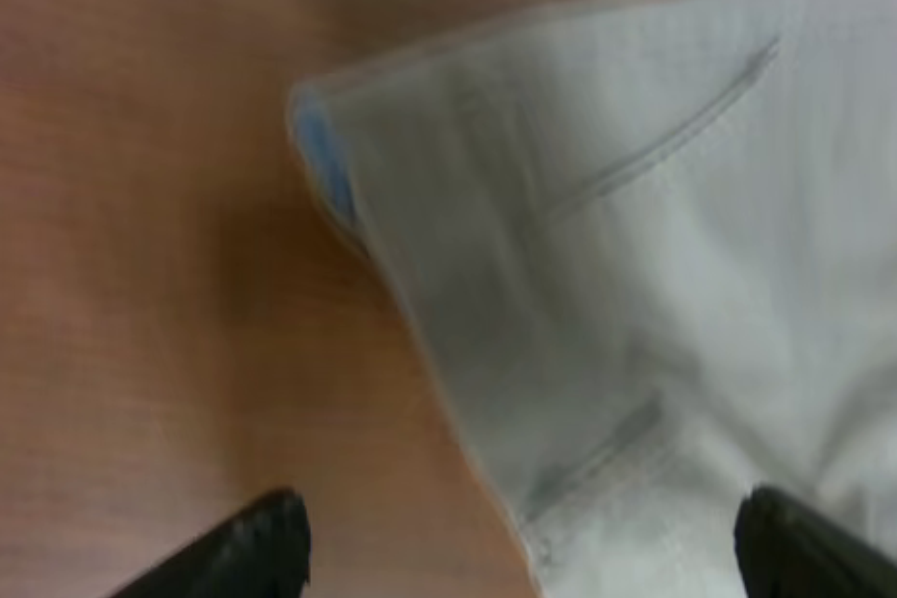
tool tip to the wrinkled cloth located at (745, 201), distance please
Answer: 171 mm
